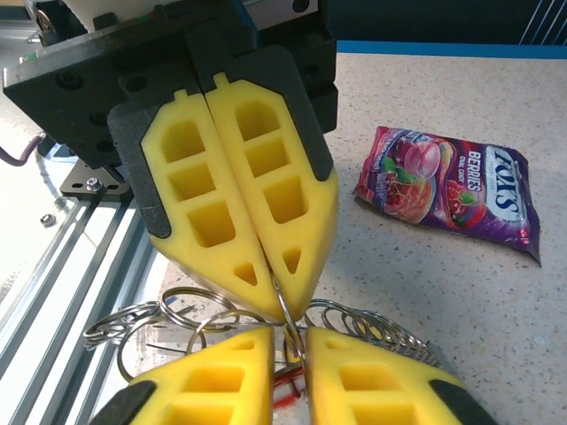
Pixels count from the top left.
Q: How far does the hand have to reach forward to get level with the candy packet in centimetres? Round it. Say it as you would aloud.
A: twenty-two centimetres
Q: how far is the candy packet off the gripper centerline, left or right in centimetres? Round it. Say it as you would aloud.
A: right: fifteen centimetres
